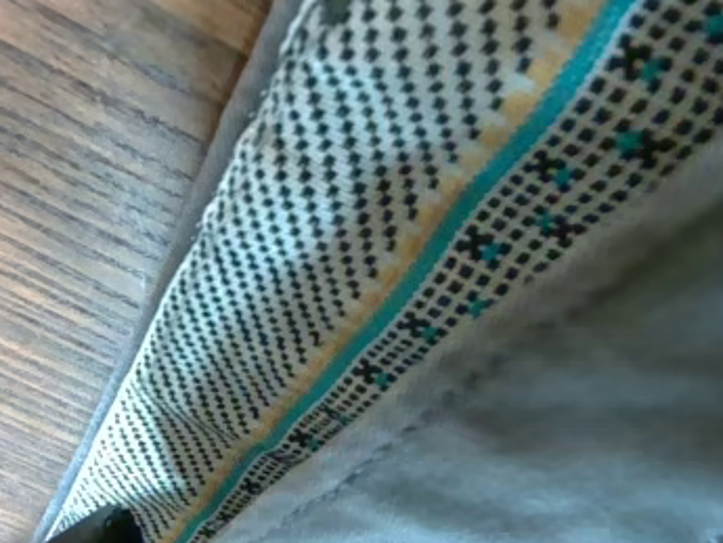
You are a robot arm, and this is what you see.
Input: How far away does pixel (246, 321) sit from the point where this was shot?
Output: 3.1 in.
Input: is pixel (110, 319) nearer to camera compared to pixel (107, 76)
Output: No.
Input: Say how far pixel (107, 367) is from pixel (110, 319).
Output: 0.4 in.
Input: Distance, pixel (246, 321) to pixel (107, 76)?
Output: 1.2 in.
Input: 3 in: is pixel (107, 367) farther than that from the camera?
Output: Yes.
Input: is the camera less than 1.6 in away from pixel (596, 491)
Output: No.
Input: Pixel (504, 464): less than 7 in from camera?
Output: Yes.
